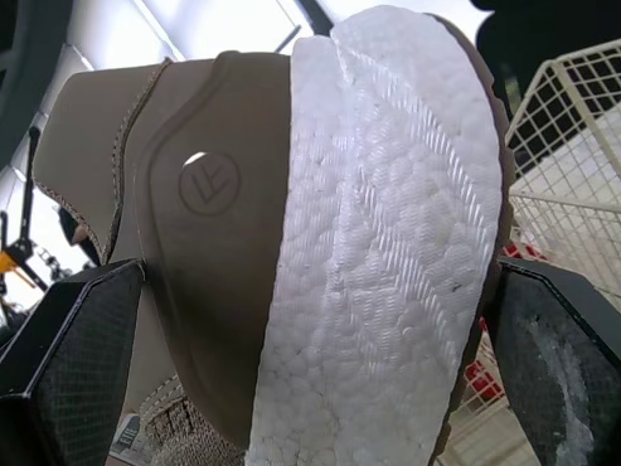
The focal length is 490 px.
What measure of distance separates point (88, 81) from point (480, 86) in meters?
0.099

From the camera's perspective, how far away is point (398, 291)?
3.25 inches

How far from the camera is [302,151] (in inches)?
3.50

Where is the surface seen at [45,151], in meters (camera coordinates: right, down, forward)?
(-0.073, -0.023, 0.131)

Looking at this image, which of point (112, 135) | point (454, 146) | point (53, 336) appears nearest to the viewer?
point (53, 336)

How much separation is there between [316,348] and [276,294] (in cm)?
1.2

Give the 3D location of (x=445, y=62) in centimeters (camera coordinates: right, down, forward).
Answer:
(2.4, -3.1, 9.3)

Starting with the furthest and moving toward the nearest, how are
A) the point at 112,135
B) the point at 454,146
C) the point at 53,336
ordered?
the point at 112,135
the point at 454,146
the point at 53,336

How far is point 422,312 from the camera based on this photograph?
3.28 inches

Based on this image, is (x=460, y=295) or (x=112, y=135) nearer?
(x=460, y=295)

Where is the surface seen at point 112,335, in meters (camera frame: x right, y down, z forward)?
(-0.034, 0.017, 0.081)

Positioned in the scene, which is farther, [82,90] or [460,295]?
[82,90]

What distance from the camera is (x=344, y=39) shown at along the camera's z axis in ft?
0.326

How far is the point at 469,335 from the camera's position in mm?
86

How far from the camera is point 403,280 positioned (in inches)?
3.25

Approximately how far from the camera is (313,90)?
95mm

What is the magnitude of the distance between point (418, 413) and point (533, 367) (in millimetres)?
22

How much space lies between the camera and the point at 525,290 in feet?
0.275

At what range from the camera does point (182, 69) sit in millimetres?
116

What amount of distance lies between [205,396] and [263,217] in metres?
0.038

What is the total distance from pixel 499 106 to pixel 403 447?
0.212 feet
